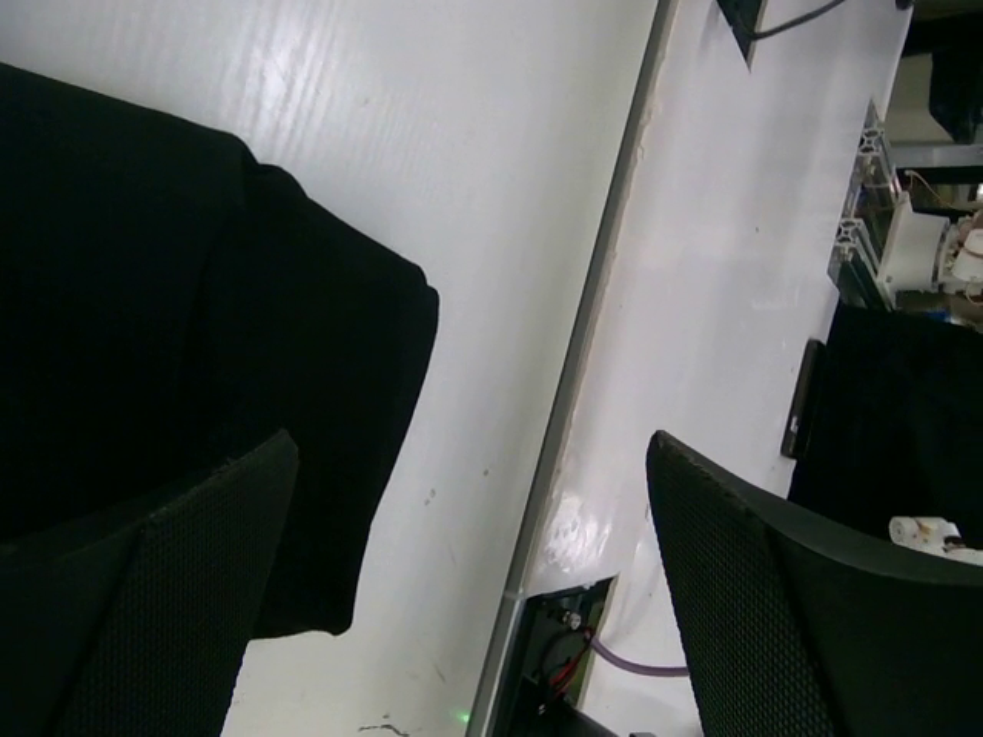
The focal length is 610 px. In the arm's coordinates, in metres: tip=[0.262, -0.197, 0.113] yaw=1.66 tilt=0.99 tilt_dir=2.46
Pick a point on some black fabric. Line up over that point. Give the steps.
Black fabric: at (189, 310)
Going straight down, the gripper lands at: (296, 382)
Gap right in the picture ≈ -0.033 m
Gap up in the picture ≈ 0.028 m
Picture right, in the arm's axes = (cos(yaw), sin(yaw)) = (cos(1.66), sin(1.66)) = (-0.089, 0.996)
Picture up, in the arm's axes = (-sin(yaw), cos(yaw)) = (-0.996, -0.089)
Move = gap right × picture right + gap up × picture up = -0.033 × (-0.089, 0.996) + 0.028 × (-0.996, -0.089) = (-0.025, -0.035) m
Goal = tip + move = (0.262, -0.197) + (-0.025, -0.035) = (0.237, -0.232) m
Distance to move = √((-0.025)² + (-0.035)²) = 0.043 m
Lined up to begin with (within 0.02 m)? 0.043 ≥ 0.02, so no
